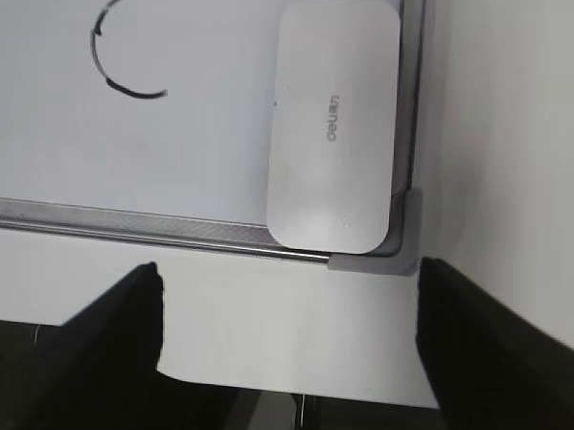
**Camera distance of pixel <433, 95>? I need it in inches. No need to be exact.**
About 10 inches

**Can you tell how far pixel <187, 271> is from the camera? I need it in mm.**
About 280 millimetres

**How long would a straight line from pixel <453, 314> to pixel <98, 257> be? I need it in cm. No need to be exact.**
About 24 centimetres

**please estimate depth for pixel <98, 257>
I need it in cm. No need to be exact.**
About 29 centimetres

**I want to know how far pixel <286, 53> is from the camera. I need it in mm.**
About 245 millimetres

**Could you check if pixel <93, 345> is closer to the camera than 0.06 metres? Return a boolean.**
False

